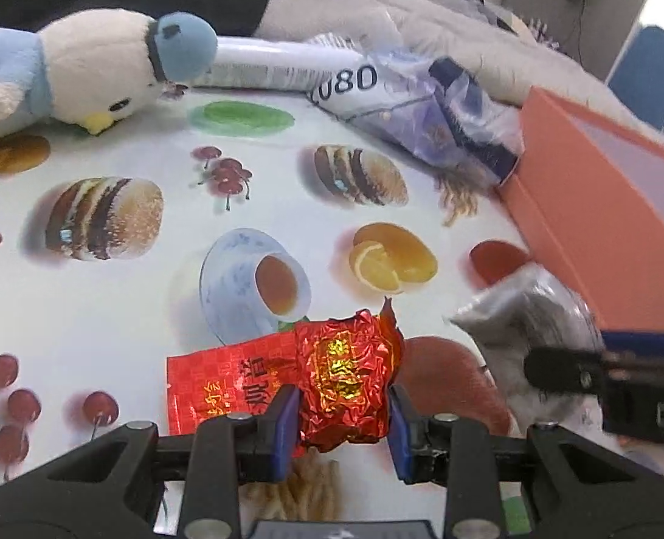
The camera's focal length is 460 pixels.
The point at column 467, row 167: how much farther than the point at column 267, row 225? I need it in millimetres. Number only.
106
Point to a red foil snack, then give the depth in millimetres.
column 344, row 377, 153 mm
